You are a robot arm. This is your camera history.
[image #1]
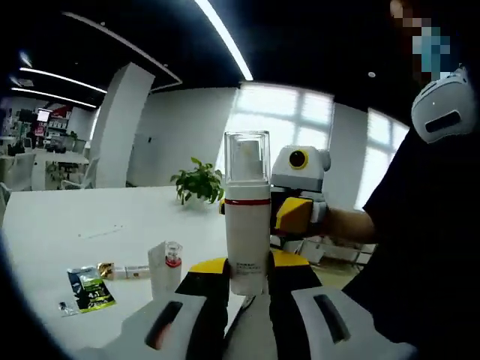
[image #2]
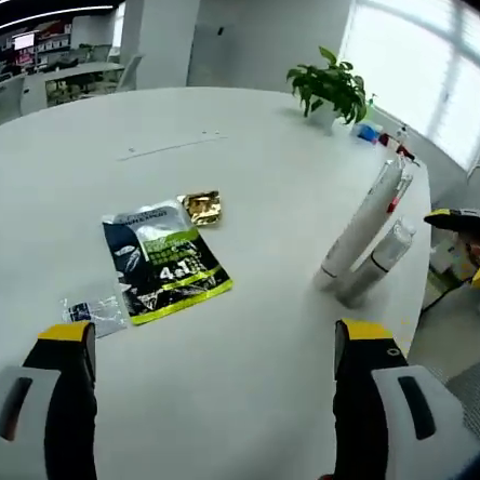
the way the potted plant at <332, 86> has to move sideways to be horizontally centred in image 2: left.
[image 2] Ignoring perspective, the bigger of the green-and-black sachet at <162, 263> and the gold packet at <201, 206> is the green-and-black sachet.
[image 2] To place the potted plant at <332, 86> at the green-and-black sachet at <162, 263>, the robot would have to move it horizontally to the left in the image.
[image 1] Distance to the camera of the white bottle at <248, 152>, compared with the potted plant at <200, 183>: closer.
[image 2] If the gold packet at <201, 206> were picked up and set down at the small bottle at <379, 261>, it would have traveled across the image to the right.
